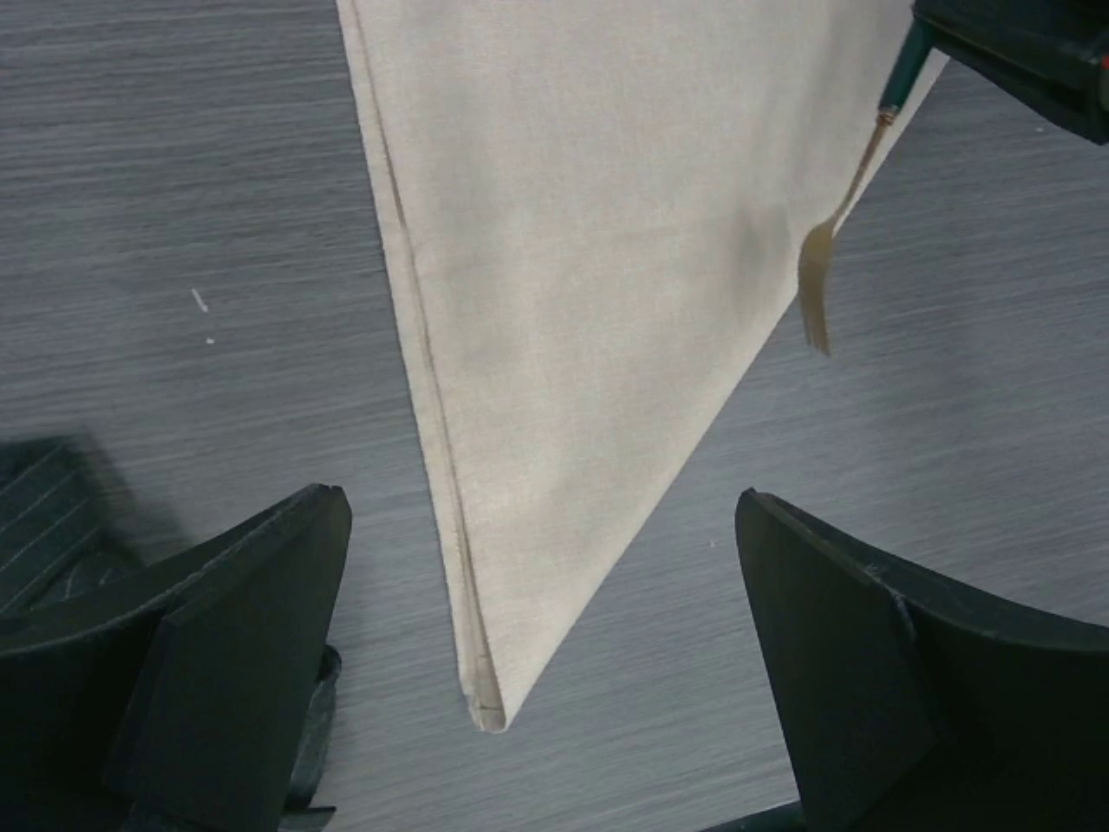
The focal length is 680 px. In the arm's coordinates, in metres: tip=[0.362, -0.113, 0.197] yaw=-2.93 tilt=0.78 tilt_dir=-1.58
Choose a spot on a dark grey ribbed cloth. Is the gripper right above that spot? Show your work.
Dark grey ribbed cloth: at (42, 522)
Spot straight below the gripper: (465, 415)
Gap right in the image ≈ -0.168 m
Gap up in the image ≈ -0.034 m
Image right, in the arm's axes = (cos(yaw), sin(yaw)) = (cos(-2.93), sin(-2.93)) = (-0.978, -0.210)
Image up, in the arm's axes = (-sin(yaw), cos(yaw)) = (0.210, -0.978)
Move = gap right × image right + gap up × image up = -0.168 × (-0.978, -0.210) + (-0.034) × (0.210, -0.978) = (0.157, 0.069) m
Target = tip + move = (0.362, -0.113) + (0.157, 0.069) = (0.519, -0.044) m
Distance to move = √(0.157² + 0.069²) = 0.171 m
Lined up (within 0.02 m)? 0.171 ≥ 0.02, so no
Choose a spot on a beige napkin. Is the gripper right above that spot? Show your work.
Beige napkin: at (591, 262)
Spot straight below the gripper: (465, 415)
Gap right in the image ≈ 0.061 m
Gap up in the image ≈ 0.072 m
Image right, in the arm's axes = (cos(yaw), sin(yaw)) = (cos(-2.93), sin(-2.93)) = (-0.978, -0.210)
Image up, in the arm's axes = (-sin(yaw), cos(yaw)) = (0.210, -0.978)
Move = gap right × image right + gap up × image up = 0.061 × (-0.978, -0.210) + 0.072 × (0.210, -0.978) = (-0.045, -0.083) m
Target = tip + move = (0.362, -0.113) + (-0.045, -0.083) = (0.317, -0.196) m
Distance to move = √((-0.045)² + (-0.083)²) = 0.094 m
Lined up (within 0.02 m)? 0.094 ≥ 0.02, so no
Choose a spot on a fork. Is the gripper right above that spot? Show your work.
Fork: at (815, 269)
Spot straight below the gripper: (465, 415)
Gap right in the image ≈ 0.169 m
Gap up in the image ≈ 0.070 m
Image right, in the arm's axes = (cos(yaw), sin(yaw)) = (cos(-2.93), sin(-2.93)) = (-0.978, -0.210)
Image up, in the arm's axes = (-sin(yaw), cos(yaw)) = (0.210, -0.978)
Move = gap right × image right + gap up × image up = 0.169 × (-0.978, -0.210) + 0.070 × (0.210, -0.978) = (-0.151, -0.104) m
Target = tip + move = (0.362, -0.113) + (-0.151, -0.104) = (0.211, -0.217) m
Distance to move = √((-0.151)² + (-0.104)²) = 0.183 m
Lined up (within 0.02 m)? 0.183 ≥ 0.02, so no
